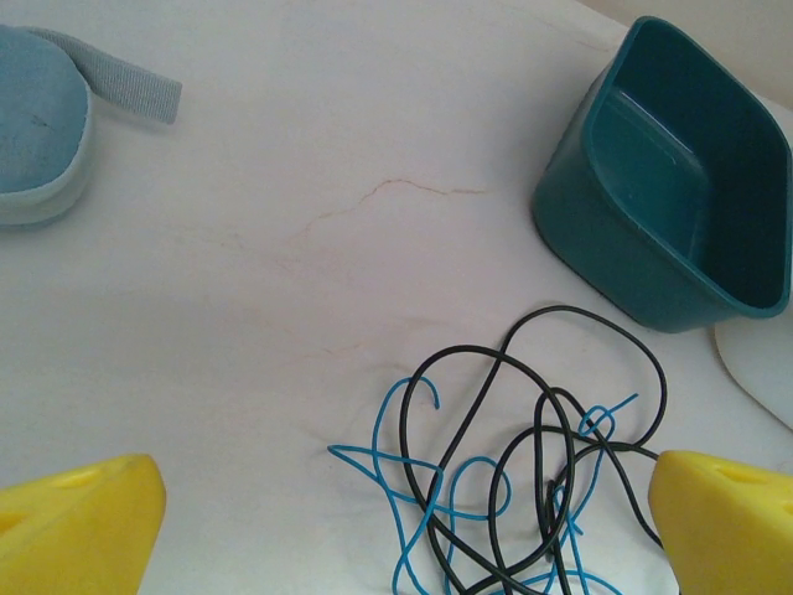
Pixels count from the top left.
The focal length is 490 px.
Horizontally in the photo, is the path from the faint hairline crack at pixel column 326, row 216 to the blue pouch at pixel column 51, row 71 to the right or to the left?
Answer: left
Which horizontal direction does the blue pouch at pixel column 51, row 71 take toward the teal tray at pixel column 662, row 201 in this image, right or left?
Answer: right
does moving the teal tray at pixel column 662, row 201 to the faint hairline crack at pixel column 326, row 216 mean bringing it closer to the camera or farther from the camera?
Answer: closer
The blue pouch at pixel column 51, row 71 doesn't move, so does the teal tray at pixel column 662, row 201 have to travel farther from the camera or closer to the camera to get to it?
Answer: closer
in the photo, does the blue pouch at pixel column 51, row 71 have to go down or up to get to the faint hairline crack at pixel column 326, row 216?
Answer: down
